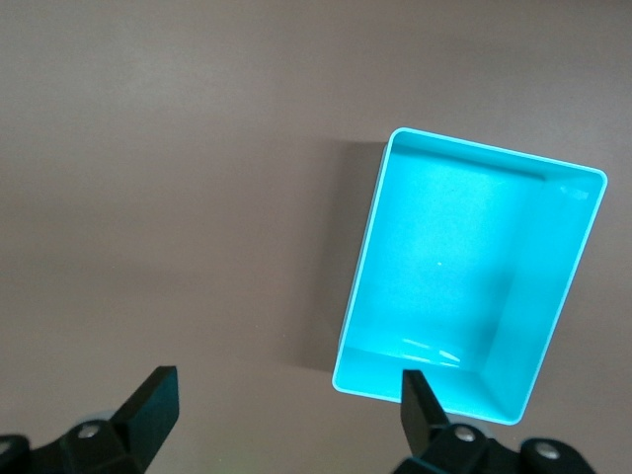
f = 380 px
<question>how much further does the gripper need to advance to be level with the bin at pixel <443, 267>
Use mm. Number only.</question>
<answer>365</answer>
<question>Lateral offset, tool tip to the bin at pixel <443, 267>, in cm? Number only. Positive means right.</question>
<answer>18.8</answer>
